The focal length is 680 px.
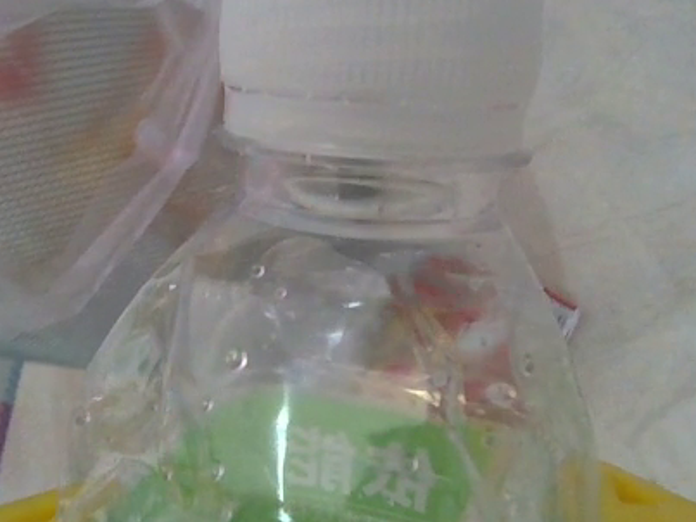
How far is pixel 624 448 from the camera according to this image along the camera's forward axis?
294 mm

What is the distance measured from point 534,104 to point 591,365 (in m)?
0.15

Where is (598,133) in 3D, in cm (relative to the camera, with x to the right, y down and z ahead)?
(12.5, -6.4, 34.7)

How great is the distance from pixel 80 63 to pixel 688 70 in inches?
10.73

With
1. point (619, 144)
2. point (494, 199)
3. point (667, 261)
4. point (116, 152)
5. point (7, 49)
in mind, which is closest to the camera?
point (7, 49)

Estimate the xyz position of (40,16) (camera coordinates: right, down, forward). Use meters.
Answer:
(-0.109, -0.087, 0.233)

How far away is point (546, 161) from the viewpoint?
1.185 ft

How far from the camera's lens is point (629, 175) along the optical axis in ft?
1.08

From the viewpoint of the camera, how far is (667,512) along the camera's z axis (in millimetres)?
78

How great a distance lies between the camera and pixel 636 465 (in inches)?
11.36

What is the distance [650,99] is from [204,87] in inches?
8.37

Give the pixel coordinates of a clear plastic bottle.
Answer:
(361, 356)

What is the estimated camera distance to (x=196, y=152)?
0.933 ft

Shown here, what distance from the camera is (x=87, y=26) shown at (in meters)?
0.25

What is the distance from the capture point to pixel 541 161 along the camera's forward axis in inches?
14.32

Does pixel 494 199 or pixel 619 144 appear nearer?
pixel 619 144

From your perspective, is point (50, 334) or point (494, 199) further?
point (494, 199)
